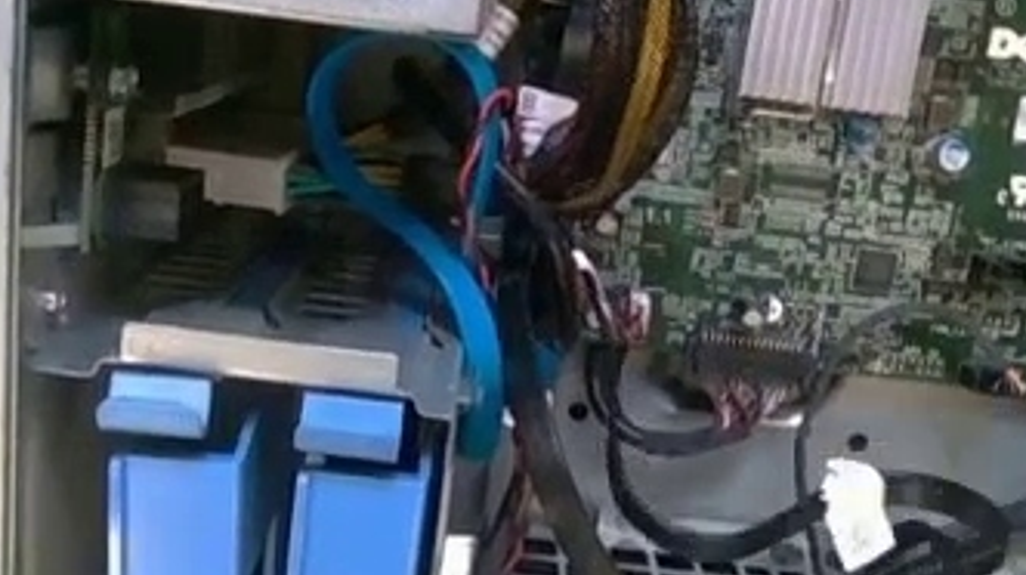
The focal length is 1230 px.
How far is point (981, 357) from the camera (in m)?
0.332
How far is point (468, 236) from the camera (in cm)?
23.5
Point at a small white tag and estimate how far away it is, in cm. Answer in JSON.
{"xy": [851, 489], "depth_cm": 32.2}
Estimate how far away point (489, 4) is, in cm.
18.1
